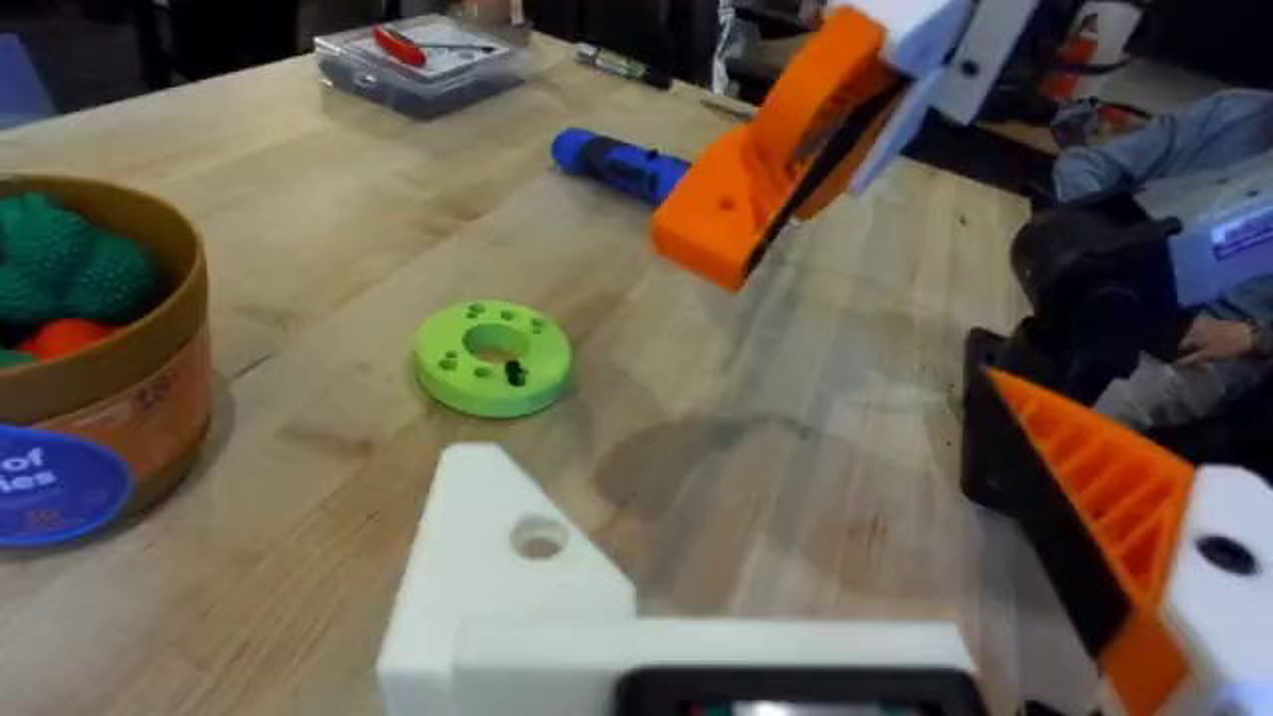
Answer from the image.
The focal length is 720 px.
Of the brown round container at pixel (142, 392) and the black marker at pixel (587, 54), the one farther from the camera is the black marker.
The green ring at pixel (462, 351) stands 21 mm high.
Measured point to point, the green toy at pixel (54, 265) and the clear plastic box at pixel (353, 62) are 465 mm apart.
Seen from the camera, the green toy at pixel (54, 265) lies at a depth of 290 mm.
